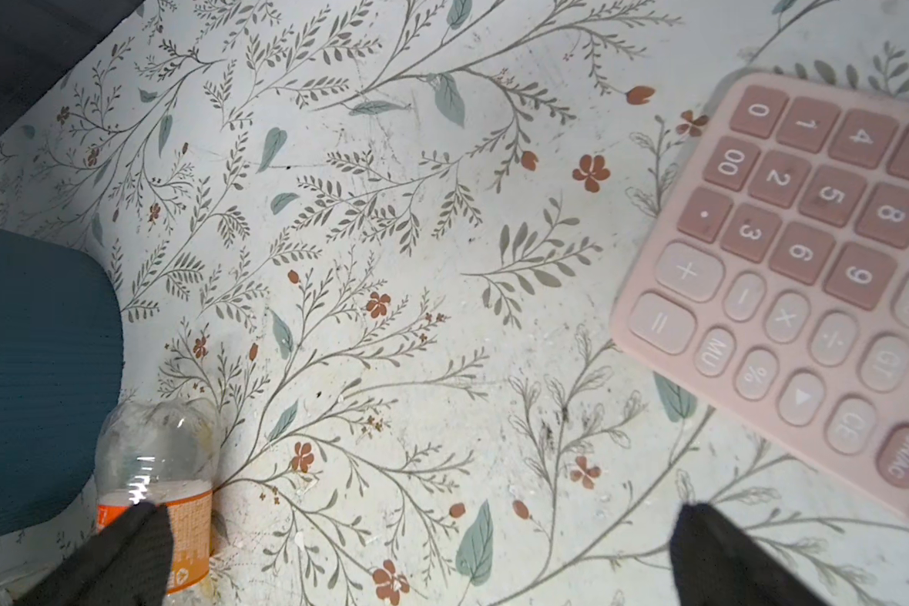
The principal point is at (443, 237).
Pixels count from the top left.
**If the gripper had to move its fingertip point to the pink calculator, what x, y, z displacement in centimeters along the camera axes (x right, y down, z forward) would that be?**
(15.6, -3.8, 7.1)

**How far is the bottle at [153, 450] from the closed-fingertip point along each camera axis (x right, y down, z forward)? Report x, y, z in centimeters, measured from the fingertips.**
(-14.7, 6.0, 19.2)

